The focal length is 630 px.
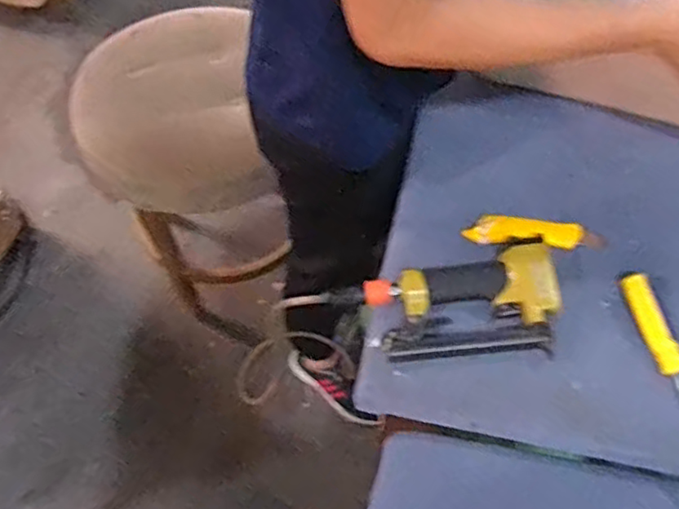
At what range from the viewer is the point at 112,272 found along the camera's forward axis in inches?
68.09

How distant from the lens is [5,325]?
1664mm

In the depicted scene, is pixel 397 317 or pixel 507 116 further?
pixel 507 116

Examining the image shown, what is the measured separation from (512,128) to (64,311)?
1.312 m

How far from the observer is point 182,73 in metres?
1.245

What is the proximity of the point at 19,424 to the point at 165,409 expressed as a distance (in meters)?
0.361

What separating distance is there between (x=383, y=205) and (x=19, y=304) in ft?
3.882

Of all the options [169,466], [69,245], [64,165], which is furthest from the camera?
[64,165]

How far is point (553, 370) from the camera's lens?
26.41 inches

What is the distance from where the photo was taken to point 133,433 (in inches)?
60.17

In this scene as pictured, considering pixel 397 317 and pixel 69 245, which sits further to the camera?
pixel 69 245

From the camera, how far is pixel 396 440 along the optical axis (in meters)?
0.690

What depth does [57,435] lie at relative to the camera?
1.555 m

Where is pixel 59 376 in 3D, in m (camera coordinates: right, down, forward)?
(-0.708, 0.310, 1.621)

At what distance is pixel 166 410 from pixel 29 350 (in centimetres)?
41.6

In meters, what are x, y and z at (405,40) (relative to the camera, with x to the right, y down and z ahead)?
(0.054, -0.175, 0.518)

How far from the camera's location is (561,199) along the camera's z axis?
0.813 m

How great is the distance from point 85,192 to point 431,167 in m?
1.386

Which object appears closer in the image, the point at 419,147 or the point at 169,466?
the point at 419,147

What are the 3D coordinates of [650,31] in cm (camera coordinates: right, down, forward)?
(28.1, -20.2, 56.4)

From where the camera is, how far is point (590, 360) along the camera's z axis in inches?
26.56

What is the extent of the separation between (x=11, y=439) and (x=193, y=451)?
1.504 feet

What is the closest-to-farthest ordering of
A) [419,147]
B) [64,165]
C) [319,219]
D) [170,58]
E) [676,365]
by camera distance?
1. [676,365]
2. [419,147]
3. [319,219]
4. [170,58]
5. [64,165]
